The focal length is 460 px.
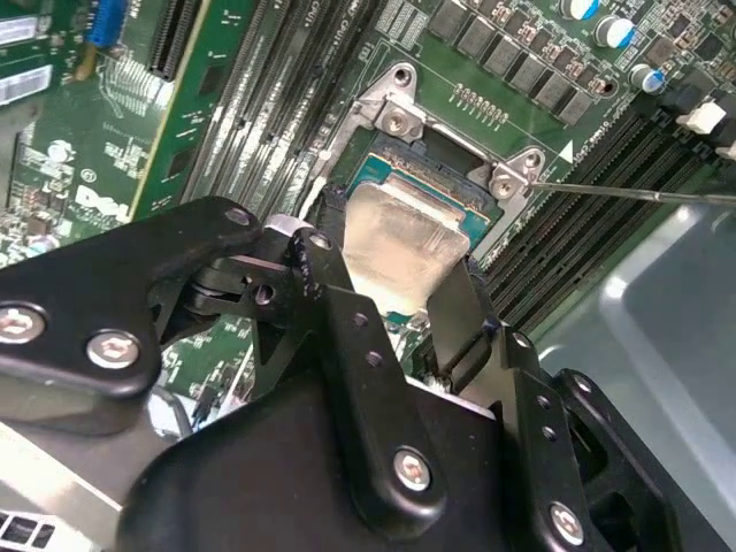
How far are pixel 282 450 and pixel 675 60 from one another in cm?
16.8

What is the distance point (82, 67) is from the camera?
13.7 centimetres

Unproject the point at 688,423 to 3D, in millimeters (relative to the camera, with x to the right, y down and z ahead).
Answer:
(102, 47, 143)

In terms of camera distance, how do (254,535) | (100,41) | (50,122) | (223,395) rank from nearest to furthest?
(254,535), (100,41), (50,122), (223,395)

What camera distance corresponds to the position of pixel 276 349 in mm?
102

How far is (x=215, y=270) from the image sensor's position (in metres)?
0.10

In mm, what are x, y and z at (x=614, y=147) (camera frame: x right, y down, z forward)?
(88, -45, 161)

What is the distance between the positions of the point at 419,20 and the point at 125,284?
0.388 feet

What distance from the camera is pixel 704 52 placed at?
5.70 inches

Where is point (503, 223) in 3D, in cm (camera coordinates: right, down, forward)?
(5.3, -1.9, 17.7)

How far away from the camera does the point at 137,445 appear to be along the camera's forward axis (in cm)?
6.0

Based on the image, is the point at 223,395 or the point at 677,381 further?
the point at 223,395

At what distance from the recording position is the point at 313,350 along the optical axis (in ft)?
0.29

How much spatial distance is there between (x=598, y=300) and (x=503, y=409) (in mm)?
126

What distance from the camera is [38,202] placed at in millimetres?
173

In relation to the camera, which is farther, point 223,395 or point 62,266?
point 223,395

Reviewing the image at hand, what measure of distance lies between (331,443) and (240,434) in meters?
0.01

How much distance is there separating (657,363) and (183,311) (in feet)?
0.52

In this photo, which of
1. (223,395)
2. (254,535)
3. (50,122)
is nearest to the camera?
(254,535)

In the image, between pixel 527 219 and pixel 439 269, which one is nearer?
pixel 439 269

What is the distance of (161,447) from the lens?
6.1cm

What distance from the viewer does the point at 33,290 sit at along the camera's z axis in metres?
0.06
